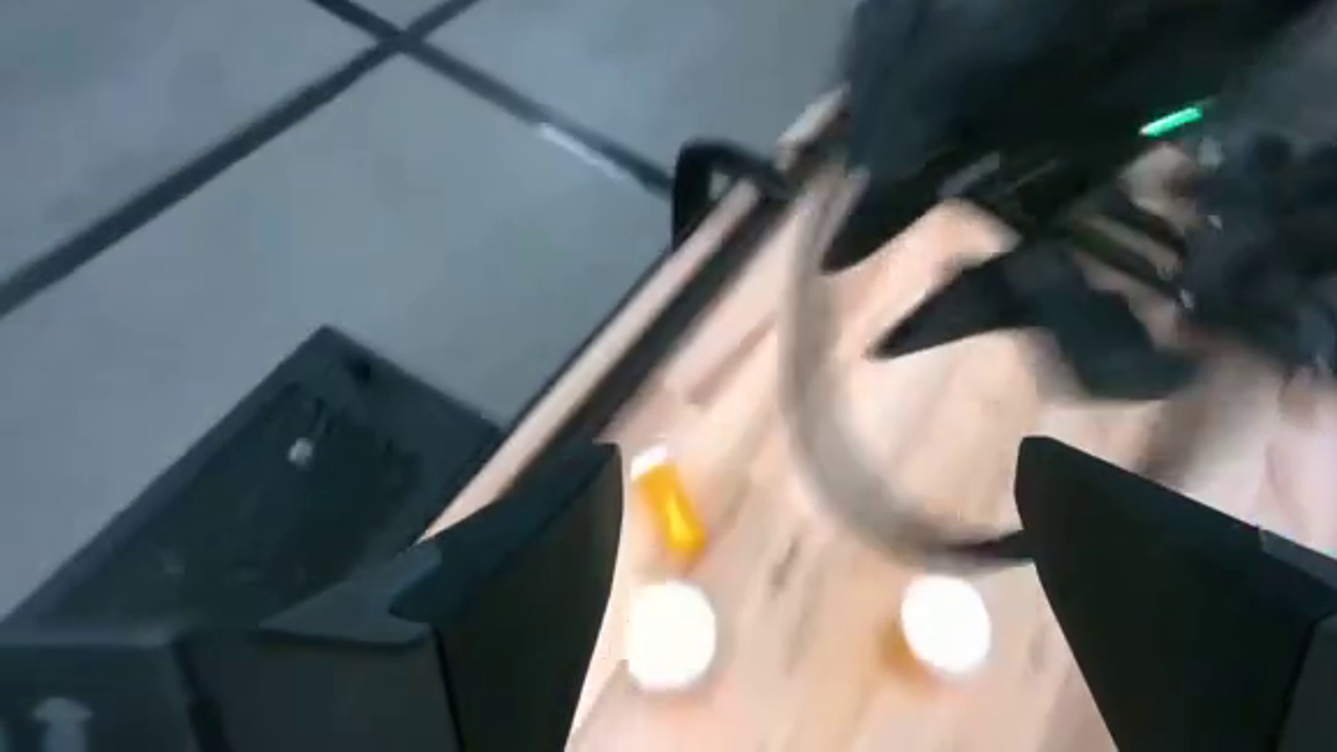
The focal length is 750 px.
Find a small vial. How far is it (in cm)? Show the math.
Pixel: (655, 473)
Edge pixels: (643, 451), (696, 557)
Size in pixels = √((696 - 643)² + (557 - 451)²) = 119 px
Physical size ≈ 7.7 cm
Depth = focal length · physical size / size in pixels = 750 · 7.7 / 119 = 48.5 cm
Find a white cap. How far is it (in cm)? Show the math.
Pixel: (671, 614)
Edge pixels: (670, 581), (670, 690)
Size in pixels = 690 - 581 = 109 px
Physical size ≈ 5.0 cm
Depth = focal length · physical size / size in pixels = 750 · 5.0 / 109 = 34.4 cm
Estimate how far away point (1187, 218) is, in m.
0.654
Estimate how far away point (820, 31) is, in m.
2.182
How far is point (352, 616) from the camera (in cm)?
5.9
